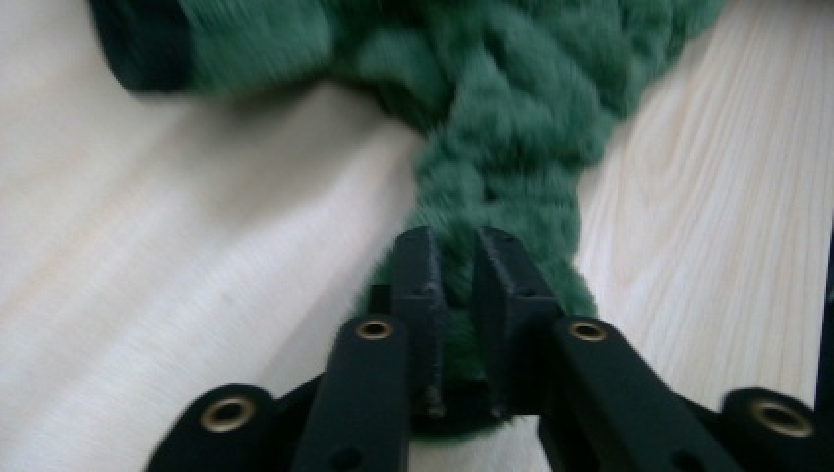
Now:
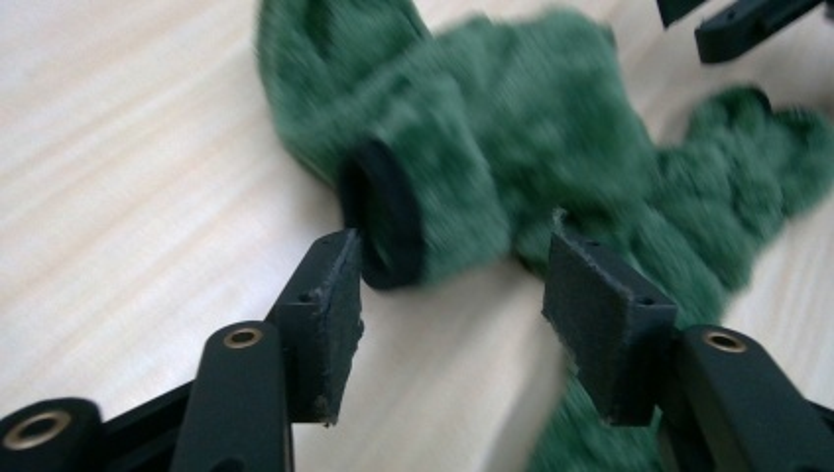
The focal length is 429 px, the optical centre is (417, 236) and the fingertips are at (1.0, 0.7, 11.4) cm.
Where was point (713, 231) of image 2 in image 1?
[591, 36]
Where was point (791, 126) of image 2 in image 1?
out of view
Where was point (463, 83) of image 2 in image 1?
out of view
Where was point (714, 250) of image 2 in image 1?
[593, 58]
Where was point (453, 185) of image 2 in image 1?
out of view
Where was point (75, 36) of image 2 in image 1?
out of view
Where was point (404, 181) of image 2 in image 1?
out of view
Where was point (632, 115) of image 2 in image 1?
out of view
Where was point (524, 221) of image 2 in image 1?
[361, 29]
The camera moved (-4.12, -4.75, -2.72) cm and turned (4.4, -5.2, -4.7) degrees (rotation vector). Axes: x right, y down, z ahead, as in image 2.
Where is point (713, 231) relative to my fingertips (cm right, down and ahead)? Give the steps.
Same point in image 1: (591, 36)
Lens distortion: small
Corrected for the turn = (591, 36) rotated by (-4.4, 5.2, 4.7) degrees = (647, 84)
Disparity in y = 84 − 231 = -147 px
Pixels from centre = 84 − 236 = -152 px
Depth = (focal length × move down − pixels from centre × move ahead) / disparity = (429 × (-4.75) − (-152) × (-2.72)) / (-147) = (-2037.75 − 413.44) / (-147) = -2451.19 / (-147) = 16.7 cm
Right of the camera ≈ 11.7 cm
Down from the camera ≈ -0.2 cm
From the fingertips = (right, down, depth) − fingertips = (11.7, -0.2, 16.7) − (1.0, 0.7, 11.4) = (10.7, -0.9, 5.3) cm
Between the fingers? no
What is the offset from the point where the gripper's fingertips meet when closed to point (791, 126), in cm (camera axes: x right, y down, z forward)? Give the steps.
Same point in image 1: out of view, so can't triangulate
Estimated depth ≈ 21.2 cm
Right of the camera ≈ 18.7 cm
Down from the camera ≈ -5.5 cm
From the fingertips = (right, down, depth) − fingertips = (18.7, -5.5, 21.2) − (1.0, 0.7, 11.4) = (17.7, -6.2, 9.8) cm
Between the fingers? no
